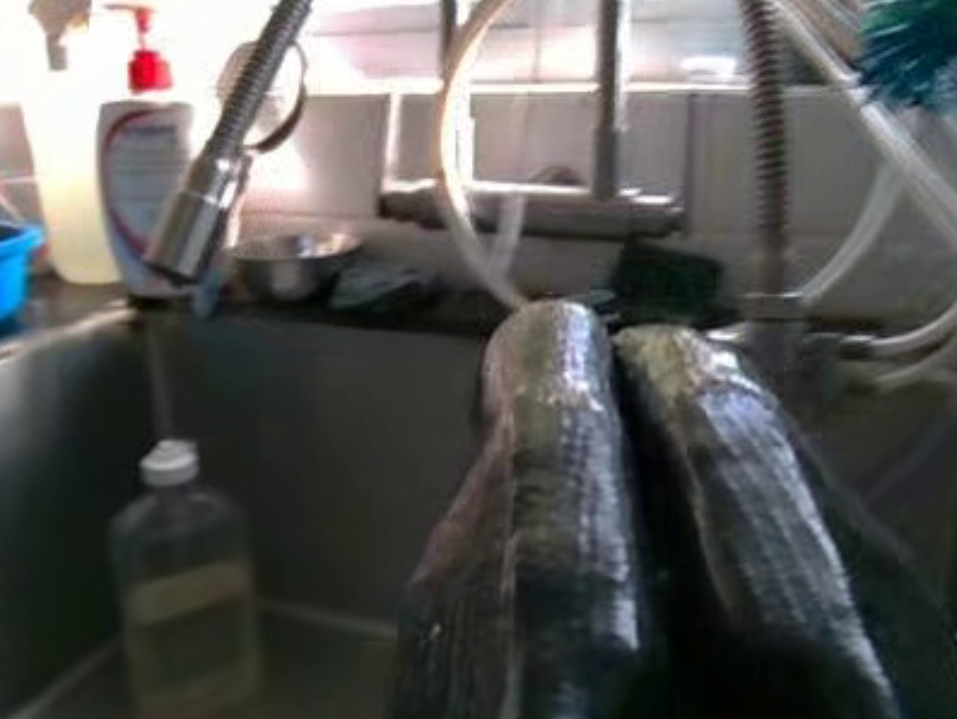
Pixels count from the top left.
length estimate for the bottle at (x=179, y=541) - 167 millimetres
